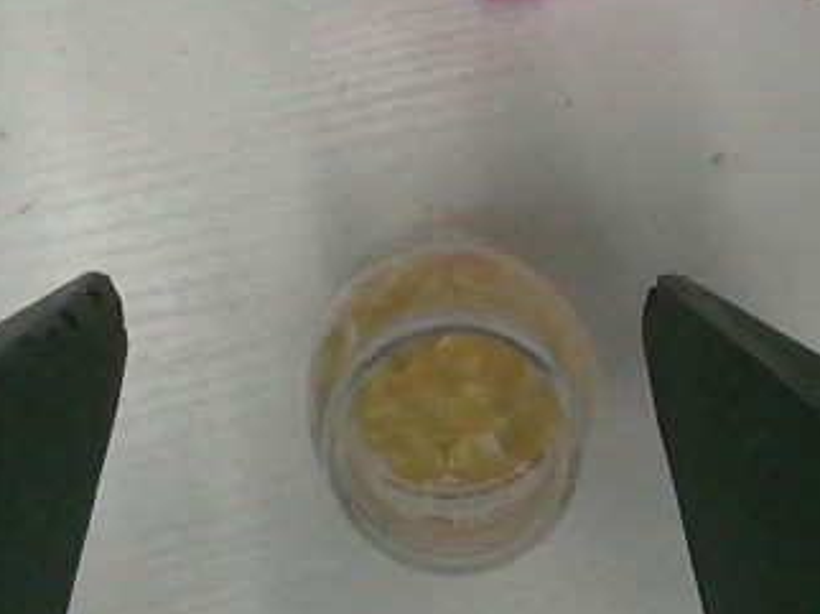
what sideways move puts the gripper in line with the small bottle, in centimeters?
Right: 1.0 centimetres
